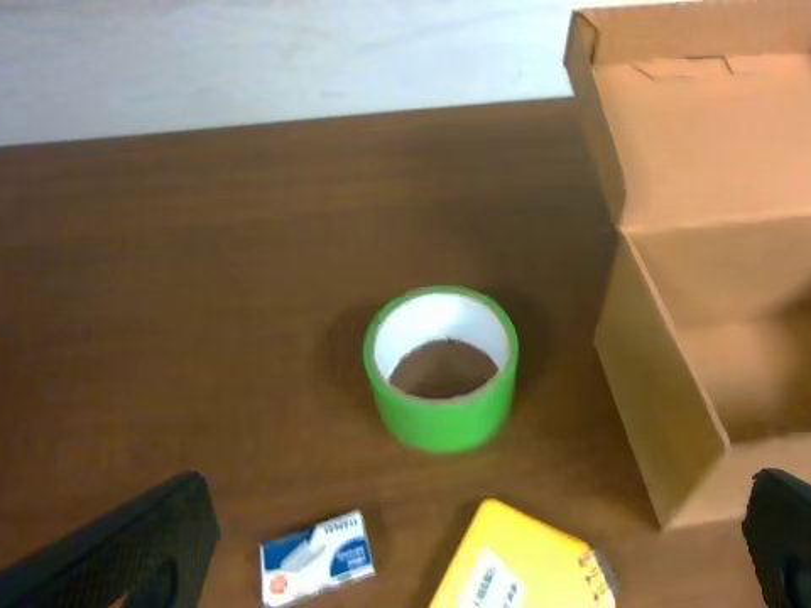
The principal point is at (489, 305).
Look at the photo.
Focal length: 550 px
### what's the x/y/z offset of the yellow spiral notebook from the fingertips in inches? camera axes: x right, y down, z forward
(0.7, 3.8, 7.0)

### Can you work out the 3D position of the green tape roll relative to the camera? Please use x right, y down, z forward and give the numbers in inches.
(-1.2, 0.2, 14.0)

